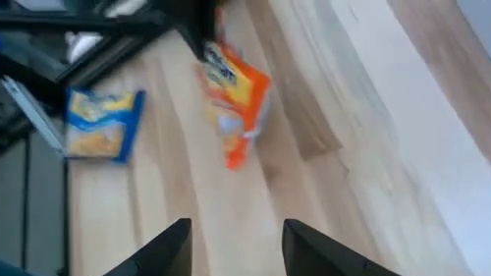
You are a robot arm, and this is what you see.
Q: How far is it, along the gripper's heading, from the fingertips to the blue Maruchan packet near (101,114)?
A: 0.376 meters
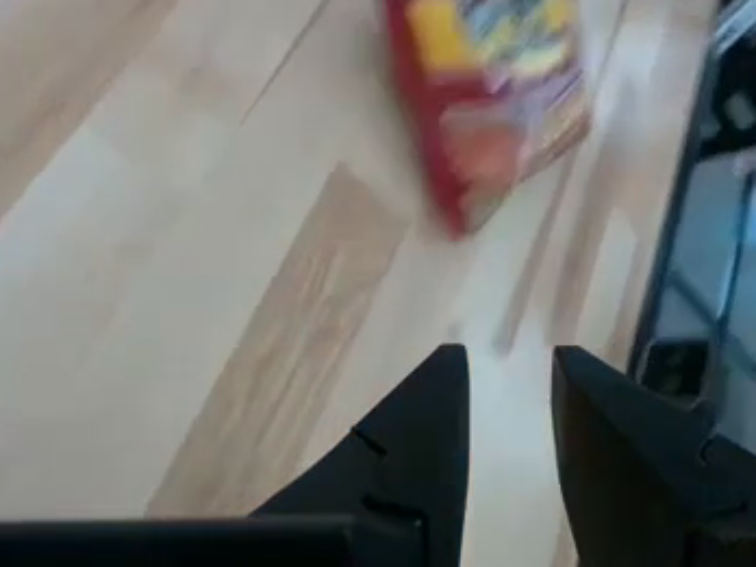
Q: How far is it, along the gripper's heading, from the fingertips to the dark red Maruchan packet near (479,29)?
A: 0.239 meters
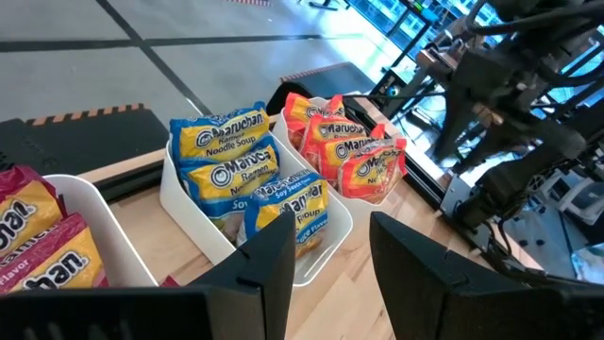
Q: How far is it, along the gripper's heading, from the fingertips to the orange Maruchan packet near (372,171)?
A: 0.300 meters
